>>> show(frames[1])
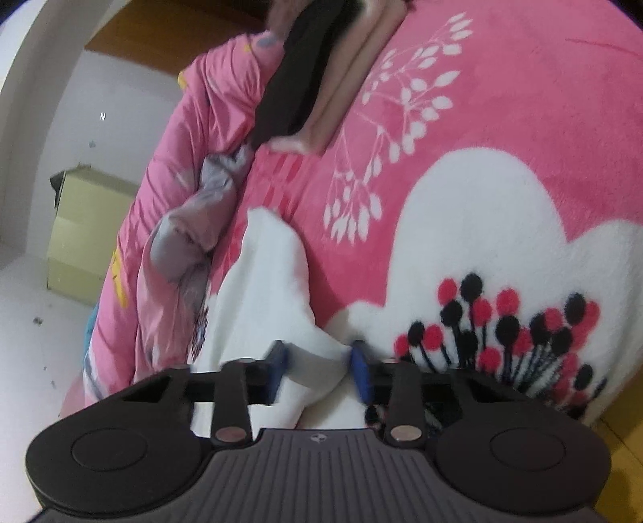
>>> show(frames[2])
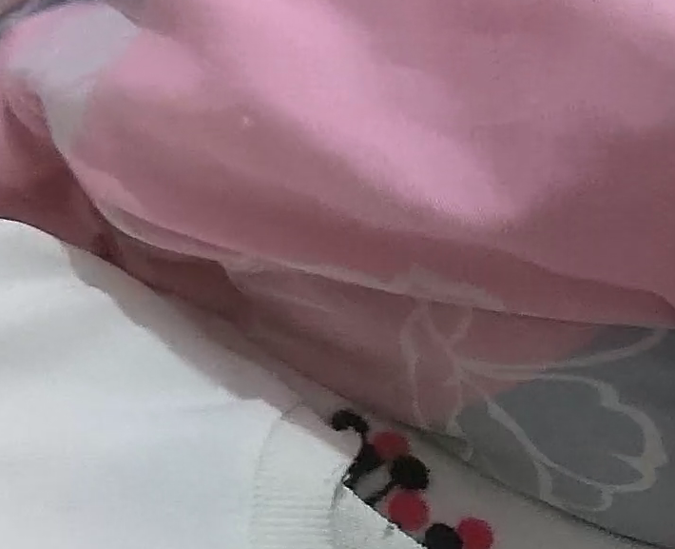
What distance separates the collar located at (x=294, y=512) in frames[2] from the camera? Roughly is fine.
Looks like 6 in.
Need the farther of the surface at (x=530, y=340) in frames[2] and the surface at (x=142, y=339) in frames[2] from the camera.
the surface at (x=142, y=339) in frames[2]
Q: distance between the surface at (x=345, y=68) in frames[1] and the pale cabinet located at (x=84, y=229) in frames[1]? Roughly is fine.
Roughly 96 in in a straight line.
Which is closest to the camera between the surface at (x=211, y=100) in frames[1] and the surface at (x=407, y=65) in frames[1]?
The surface at (x=407, y=65) in frames[1].
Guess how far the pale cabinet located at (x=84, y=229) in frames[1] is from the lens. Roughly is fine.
Estimated at 71 in.
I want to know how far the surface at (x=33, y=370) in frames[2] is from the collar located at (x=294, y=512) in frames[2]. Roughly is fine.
Roughly 3 in in a straight line.
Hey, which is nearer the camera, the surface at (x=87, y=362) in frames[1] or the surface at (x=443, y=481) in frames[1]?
The surface at (x=443, y=481) in frames[1], I think.
